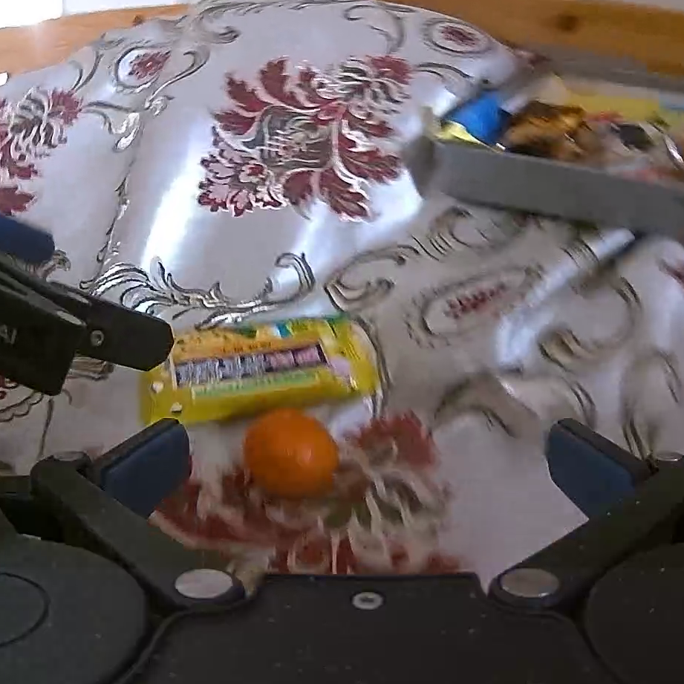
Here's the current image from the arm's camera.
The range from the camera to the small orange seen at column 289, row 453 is 21 cm.
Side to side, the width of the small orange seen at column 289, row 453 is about 4 cm.
